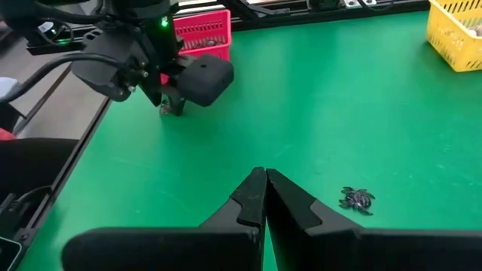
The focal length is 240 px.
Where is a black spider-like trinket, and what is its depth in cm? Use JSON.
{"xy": [357, 199], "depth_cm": 23.4}
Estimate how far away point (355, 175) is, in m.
0.250
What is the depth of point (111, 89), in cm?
21.3
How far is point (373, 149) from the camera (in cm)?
26.7
